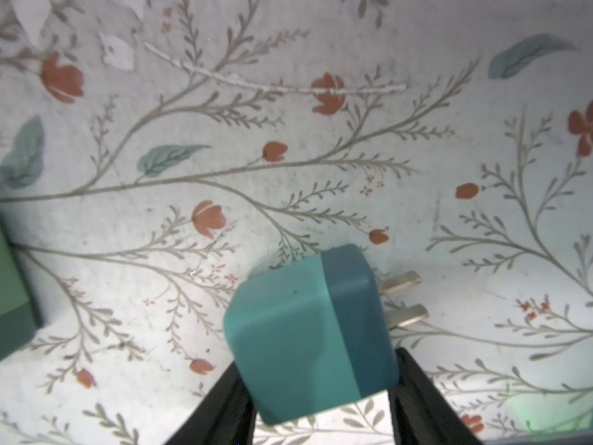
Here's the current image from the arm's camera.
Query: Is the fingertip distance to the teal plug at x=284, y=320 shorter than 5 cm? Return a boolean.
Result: True
